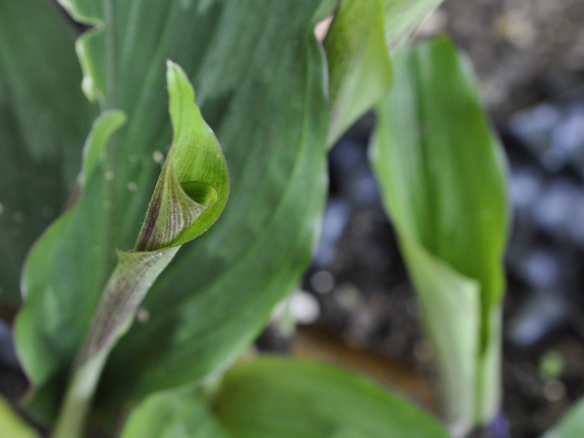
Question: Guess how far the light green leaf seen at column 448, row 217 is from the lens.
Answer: 31 cm from the camera.

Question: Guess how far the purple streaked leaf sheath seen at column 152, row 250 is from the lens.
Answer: 20 cm from the camera.

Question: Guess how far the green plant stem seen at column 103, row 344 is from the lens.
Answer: 24 cm from the camera.

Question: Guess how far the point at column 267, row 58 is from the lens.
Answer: 25 cm from the camera.

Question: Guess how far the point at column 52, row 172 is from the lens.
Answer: 29 cm from the camera.

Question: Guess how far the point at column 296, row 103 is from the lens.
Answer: 24 cm from the camera.

